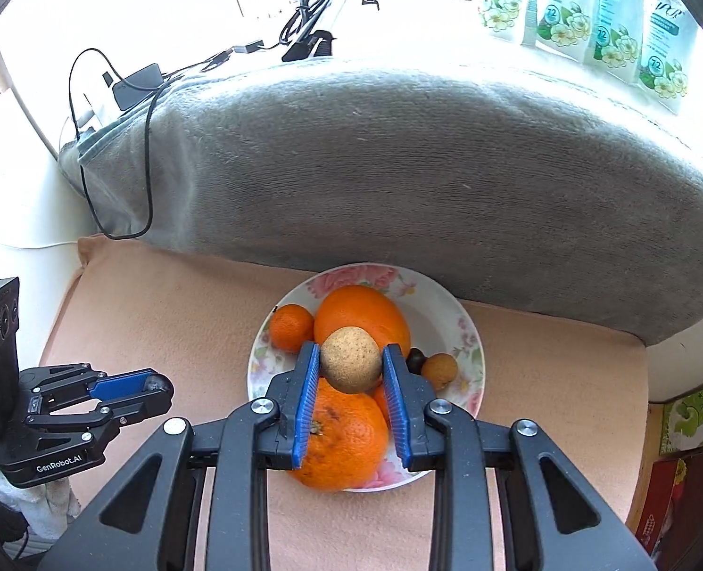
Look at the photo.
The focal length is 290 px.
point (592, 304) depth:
16.8 centimeters
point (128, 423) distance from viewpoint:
12.5 centimeters
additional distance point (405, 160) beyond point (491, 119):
3.4 centimeters
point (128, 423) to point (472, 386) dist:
22.9 centimeters
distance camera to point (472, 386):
18.2 centimeters
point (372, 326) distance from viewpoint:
18.0 centimeters
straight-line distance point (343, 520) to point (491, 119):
26.5 centimeters
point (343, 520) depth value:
16.7 centimeters
